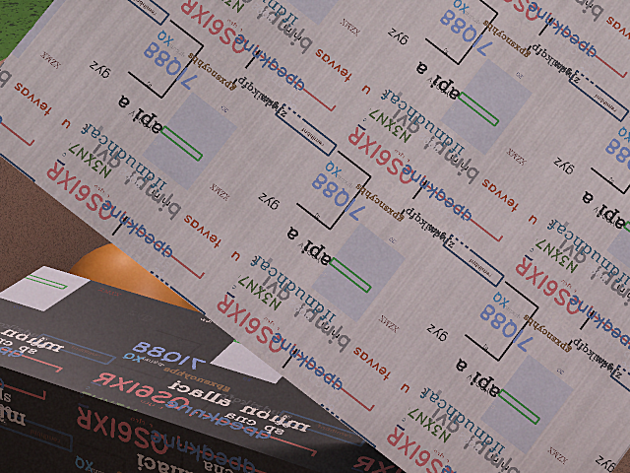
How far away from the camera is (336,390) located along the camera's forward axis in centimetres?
35.0

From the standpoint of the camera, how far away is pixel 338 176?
35.5 centimetres

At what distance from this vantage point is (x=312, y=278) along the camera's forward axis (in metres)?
0.352

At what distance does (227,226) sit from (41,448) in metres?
0.129

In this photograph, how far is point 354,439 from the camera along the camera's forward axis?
0.405 meters

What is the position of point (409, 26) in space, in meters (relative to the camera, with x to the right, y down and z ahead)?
(0.027, -0.061, 0.359)

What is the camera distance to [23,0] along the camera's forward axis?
1.372 meters

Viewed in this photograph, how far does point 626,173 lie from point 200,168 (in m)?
0.124

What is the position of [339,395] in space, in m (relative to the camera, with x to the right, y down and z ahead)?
(0.007, 0.045, 0.350)

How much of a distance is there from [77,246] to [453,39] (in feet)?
1.168

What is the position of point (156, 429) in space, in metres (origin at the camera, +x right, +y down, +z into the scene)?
(-0.052, 0.063, 0.405)

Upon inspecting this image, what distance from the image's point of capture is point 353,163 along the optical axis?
1.166 feet

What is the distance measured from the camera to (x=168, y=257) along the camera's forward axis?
35.0 cm

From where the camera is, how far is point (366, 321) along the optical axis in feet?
1.155

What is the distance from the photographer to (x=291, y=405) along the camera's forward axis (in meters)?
0.421
